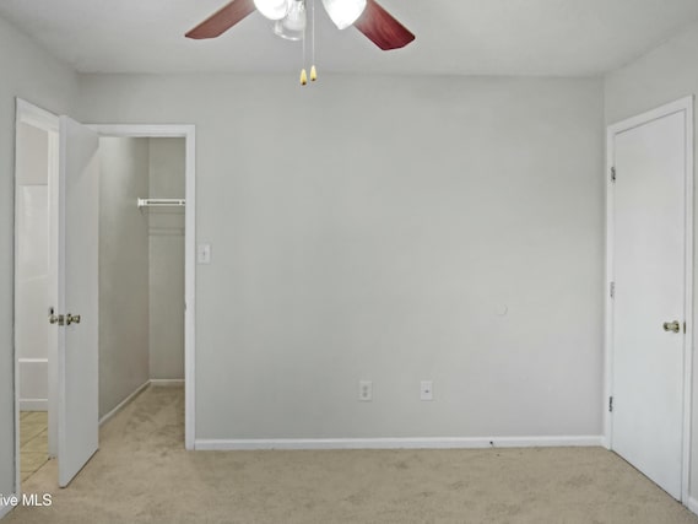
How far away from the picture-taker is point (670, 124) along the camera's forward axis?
9.20 ft

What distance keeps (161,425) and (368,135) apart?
101 inches

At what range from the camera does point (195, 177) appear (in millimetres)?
3273

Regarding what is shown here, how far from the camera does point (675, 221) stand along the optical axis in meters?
2.77

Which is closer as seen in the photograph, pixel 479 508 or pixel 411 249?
pixel 479 508

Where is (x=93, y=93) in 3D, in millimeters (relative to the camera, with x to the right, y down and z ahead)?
(-1660, -1093, 3244)

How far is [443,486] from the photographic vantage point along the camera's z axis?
9.30 ft

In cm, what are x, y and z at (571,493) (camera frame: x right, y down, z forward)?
(120, 125, 278)

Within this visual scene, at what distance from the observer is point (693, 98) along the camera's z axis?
104 inches

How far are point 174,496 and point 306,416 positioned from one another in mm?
956

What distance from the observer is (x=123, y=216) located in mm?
4170

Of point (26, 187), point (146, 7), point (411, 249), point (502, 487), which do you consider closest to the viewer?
point (146, 7)

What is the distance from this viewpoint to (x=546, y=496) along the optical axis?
2747 mm

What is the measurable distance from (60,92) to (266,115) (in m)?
1.24

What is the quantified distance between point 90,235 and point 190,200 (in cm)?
64

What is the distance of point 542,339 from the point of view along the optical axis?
3.43 meters

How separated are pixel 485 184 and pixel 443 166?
0.30 metres

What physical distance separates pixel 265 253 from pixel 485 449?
1.93m

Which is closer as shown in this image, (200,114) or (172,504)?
(172,504)

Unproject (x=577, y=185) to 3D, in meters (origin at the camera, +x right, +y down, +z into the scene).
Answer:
(1.52, -0.51, 3.43)

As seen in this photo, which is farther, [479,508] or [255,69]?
[255,69]

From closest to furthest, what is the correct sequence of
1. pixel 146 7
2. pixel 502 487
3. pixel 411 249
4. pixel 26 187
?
pixel 146 7, pixel 502 487, pixel 411 249, pixel 26 187

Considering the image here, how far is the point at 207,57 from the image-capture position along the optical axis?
2989mm
